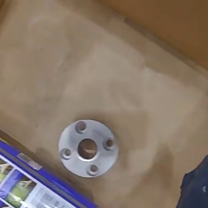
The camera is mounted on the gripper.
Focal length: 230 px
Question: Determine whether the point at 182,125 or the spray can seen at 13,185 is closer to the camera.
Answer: The closer one is the spray can seen at 13,185.

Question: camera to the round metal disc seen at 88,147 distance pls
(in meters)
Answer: I'd estimate 0.220 meters.

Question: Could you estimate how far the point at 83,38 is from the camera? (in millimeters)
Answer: Its depth is about 232 millimeters.

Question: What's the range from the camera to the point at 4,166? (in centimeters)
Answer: 19.1 centimeters or so.

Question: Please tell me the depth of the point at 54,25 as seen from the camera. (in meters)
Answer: Depth: 0.234 meters.

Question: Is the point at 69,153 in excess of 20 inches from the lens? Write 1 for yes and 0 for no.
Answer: 0

